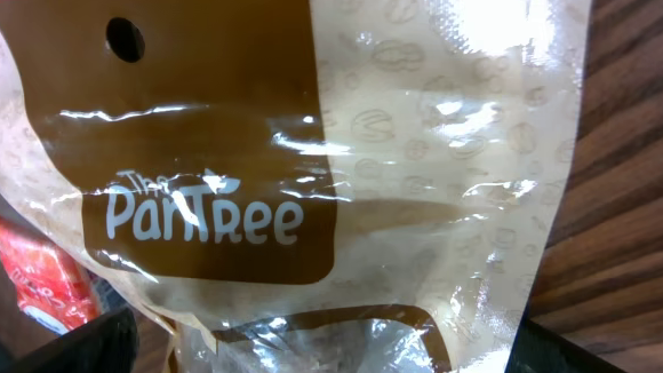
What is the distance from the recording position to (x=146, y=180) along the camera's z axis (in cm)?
7.9

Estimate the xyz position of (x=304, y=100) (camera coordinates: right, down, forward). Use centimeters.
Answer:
(-0.5, -1.6, 7.1)

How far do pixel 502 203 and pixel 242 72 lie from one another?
5.6 cm

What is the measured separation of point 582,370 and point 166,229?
84 millimetres

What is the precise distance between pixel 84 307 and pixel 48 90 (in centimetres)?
10.3

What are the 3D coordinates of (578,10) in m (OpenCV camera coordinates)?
(0.039, -0.028, 0.060)

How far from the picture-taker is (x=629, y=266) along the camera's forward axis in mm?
77

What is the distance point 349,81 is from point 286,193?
0.082ft

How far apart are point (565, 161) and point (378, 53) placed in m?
0.040

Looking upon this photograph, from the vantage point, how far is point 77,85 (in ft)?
0.253

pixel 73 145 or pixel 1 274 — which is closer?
pixel 73 145

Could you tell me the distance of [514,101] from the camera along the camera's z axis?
6.7cm

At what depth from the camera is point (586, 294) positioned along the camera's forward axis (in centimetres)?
8.3

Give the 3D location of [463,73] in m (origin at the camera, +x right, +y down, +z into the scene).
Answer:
(0.023, -0.020, 0.066)

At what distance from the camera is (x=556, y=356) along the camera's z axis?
0.237ft

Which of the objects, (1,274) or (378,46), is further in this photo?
(1,274)

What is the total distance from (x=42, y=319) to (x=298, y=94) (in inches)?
6.70

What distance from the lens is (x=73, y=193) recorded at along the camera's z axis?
8.3 cm

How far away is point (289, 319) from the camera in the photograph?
0.274 ft

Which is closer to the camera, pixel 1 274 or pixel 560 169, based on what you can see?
pixel 560 169

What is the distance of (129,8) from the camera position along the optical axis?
0.070m
